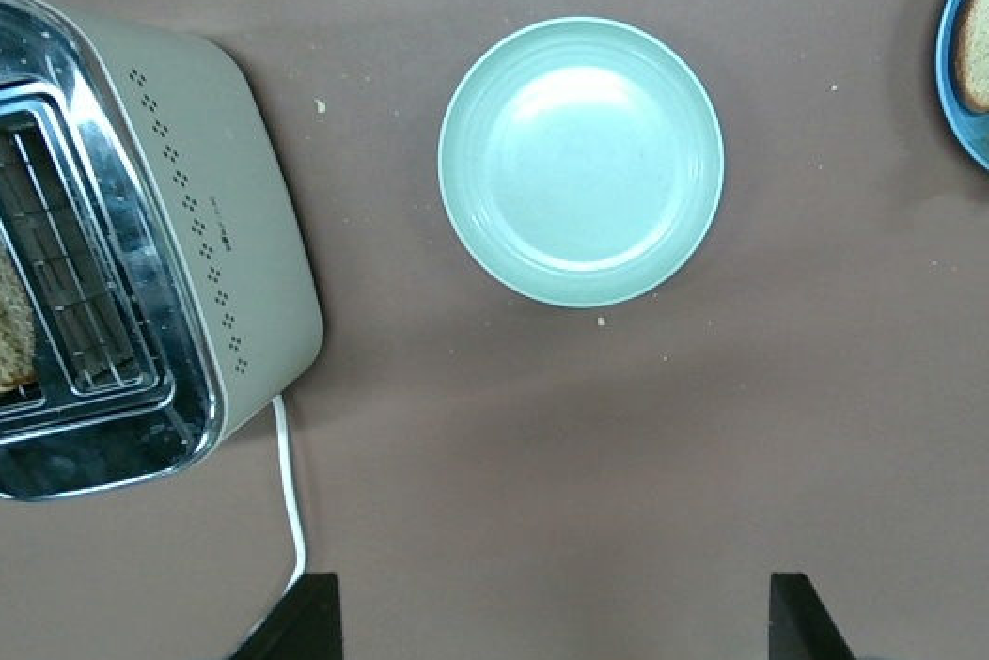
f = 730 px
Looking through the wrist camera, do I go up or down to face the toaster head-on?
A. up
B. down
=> A
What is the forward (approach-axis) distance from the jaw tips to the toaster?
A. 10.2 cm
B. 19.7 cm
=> B
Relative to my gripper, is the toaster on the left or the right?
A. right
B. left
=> B
